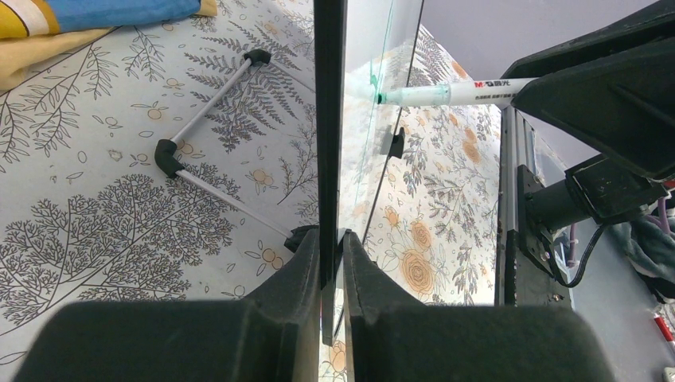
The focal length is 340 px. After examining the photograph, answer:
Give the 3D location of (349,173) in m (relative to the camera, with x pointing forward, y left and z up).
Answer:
(0.117, -0.004, 0.007)

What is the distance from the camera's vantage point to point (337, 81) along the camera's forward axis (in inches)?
2.87

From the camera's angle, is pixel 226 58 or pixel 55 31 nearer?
pixel 55 31

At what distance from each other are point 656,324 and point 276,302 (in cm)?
86.4

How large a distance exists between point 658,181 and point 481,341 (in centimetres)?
18.7

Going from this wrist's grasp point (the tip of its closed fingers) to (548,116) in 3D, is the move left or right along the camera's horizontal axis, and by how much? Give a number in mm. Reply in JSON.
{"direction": "right", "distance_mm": 93}

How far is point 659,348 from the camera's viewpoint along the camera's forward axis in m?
0.593

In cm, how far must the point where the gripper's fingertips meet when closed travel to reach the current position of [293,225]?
10.6

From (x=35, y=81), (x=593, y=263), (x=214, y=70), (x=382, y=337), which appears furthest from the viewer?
(x=593, y=263)

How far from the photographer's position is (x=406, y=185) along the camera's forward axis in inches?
14.13

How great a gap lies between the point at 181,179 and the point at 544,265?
446 millimetres

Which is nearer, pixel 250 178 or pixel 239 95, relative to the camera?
pixel 250 178

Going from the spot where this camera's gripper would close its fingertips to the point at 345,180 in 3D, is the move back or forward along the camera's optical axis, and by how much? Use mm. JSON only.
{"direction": "back", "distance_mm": 36}

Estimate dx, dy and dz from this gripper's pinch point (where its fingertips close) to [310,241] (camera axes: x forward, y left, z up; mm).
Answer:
(-24, 8, 2)

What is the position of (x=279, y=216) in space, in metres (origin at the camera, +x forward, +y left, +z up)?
(0.247, 0.043, -0.015)

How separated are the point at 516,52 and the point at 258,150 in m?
0.618

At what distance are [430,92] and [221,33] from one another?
0.227 m

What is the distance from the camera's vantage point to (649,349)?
562 mm

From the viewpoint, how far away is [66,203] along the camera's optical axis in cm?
17.2

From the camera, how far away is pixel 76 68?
0.206 m

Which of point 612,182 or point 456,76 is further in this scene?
point 456,76

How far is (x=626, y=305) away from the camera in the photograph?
589 millimetres

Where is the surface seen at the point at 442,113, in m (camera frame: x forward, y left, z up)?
(0.497, -0.150, 0.118)

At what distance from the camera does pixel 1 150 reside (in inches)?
6.55

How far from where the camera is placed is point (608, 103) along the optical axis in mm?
142

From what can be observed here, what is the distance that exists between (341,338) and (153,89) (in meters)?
0.211

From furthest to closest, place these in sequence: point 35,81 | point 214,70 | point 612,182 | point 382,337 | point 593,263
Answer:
point 593,263 > point 612,182 > point 214,70 > point 35,81 > point 382,337
